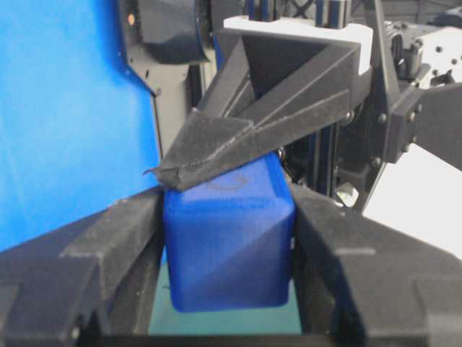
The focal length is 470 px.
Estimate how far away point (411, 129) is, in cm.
21.7
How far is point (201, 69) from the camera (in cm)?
75.8
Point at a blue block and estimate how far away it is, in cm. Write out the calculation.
Pixel: (227, 246)
Opposite edges: (225, 173), (235, 309)
Size in pixels = √((235 − 225)² + (309 − 173)²) = 136 px
Real size ≈ 3.9 cm
Depth = focal length × real size / size in pixels = 470 × 3.9 / 136 = 13.5 cm
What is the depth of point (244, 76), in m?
0.17
